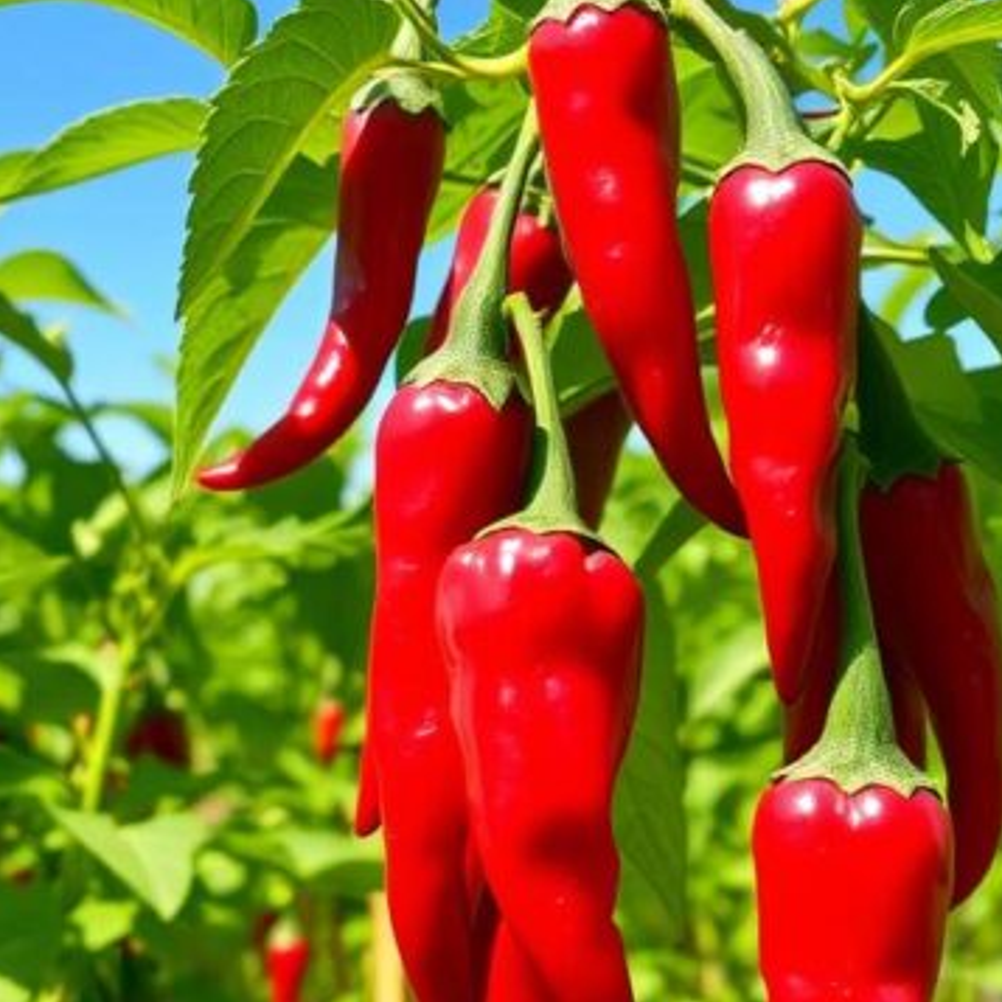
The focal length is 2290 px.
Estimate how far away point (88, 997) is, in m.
0.871
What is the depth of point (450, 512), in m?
0.410
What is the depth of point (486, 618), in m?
0.394
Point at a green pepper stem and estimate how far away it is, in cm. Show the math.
Pixel: (554, 436)
Opposite edges: (526, 301), (557, 529)
Apparent size = sqrt((557 - 526)^2 + (529 - 301)^2) = 230 px
Physical size ≈ 4.0 cm
Distance from the camera = focal length * physical size / apparent size = 2290 * 4.0 / 230 = 39.8 cm
